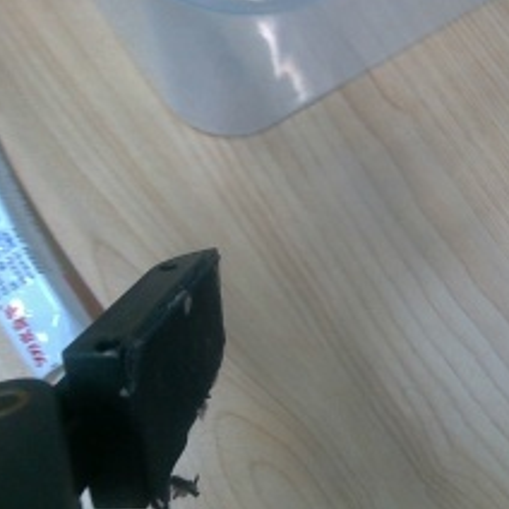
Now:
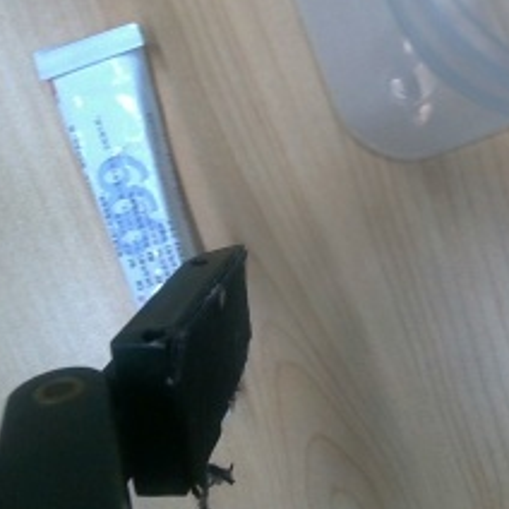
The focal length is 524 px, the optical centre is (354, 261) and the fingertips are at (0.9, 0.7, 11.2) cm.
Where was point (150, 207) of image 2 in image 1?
out of view
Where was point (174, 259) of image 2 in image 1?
[25, 262]
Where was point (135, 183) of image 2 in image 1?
out of view
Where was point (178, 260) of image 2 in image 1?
[33, 263]
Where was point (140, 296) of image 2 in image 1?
out of view
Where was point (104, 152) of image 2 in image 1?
out of view
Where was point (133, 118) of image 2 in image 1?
out of view
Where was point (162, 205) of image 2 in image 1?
[3, 216]
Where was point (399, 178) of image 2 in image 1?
[244, 153]
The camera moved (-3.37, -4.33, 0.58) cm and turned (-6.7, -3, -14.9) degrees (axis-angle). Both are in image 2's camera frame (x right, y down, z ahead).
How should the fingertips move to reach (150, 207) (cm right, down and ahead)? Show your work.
Match in image 1: out of view, so can't triangulate
Depth ≈ 15.9 cm
Right of the camera = (x - centre x) × depth / focal length = (150 - 354) × 15.9 / 524 = -6.2 cm
Down from the camera = (y - centre y) × depth / focal length = (207 - 261) × 15.9 / 524 = -1.6 cm
Offset = (right, down, depth) - fingertips = (-6.2, -1.6, 15.9) - (0.9, 0.7, 11.2) = (-7.1, -2.3, 4.7) cm
Between the fingers? no
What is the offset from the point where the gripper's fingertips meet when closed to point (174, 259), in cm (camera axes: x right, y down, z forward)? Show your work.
Match in image 1: (25, 262)
Lens distortion: small
With the camera's turn undone = (25, 262) rotated by (6.7, 3, 14.9) degrees = (75, 122)
Disparity in y = 122 - 259 = -137 px
Pixels from centre = 122 - 261 = -139 px
Depth = (focal length × move down - pixels from centre × move ahead) / disparity = (524 × (-4.33) - (-139) × 0.58) / (-137) = (-2268.92 - (-80.62)) / (-137) = -2188.3 / (-137) = 16.0 cm
Right of the camera = (x - centre x) × depth / focal length = (174 - 354) × 16.0 / 524 = -5.5 cm
Down from the camera = (y - centre y) × depth / focal length = (259 - 261) × 16.0 / 524 = -0.1 cm
Offset = (right, down, depth) - fingertips = (-5.5, -0.1, 16.0) - (0.9, 0.7, 11.2) = (-6.4, -0.8, 4.8) cm
Between the fingers? no
